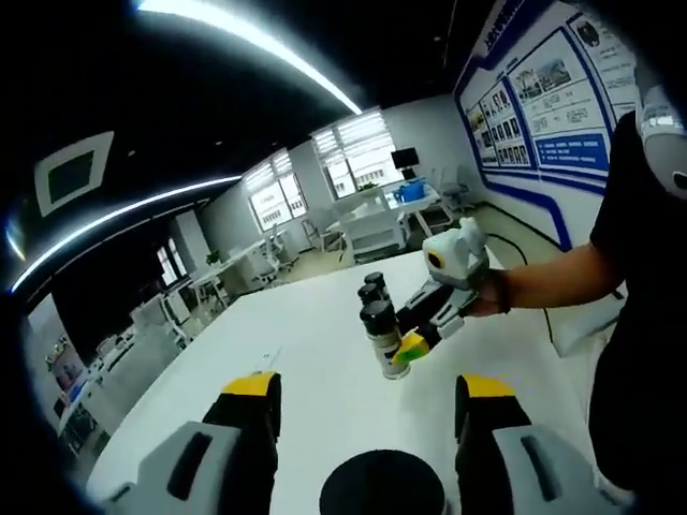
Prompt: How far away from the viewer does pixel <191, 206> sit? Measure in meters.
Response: 4.7 metres

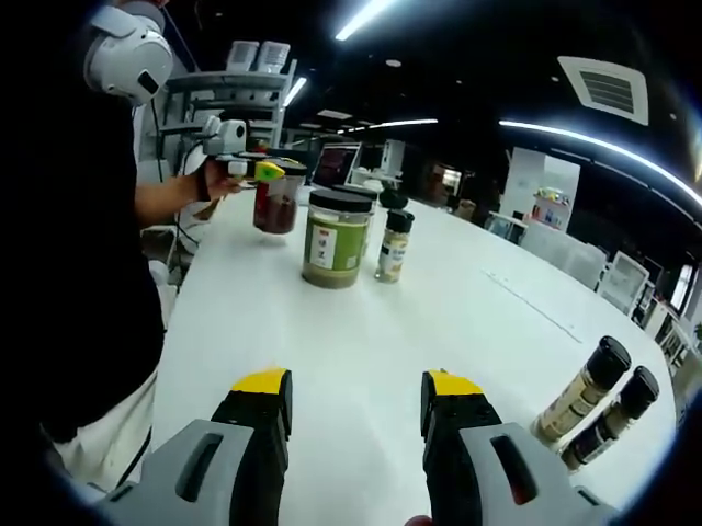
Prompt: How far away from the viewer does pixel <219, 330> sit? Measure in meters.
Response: 0.2 metres

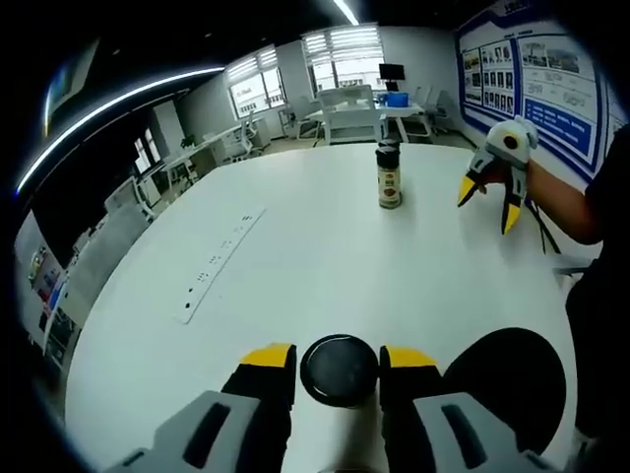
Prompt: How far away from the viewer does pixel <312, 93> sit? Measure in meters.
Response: 3.5 metres

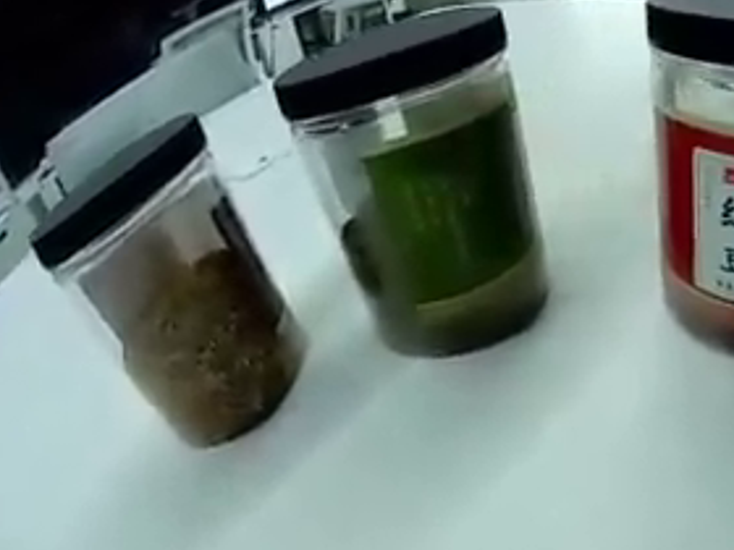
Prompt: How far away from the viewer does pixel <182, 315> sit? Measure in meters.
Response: 0.2 metres

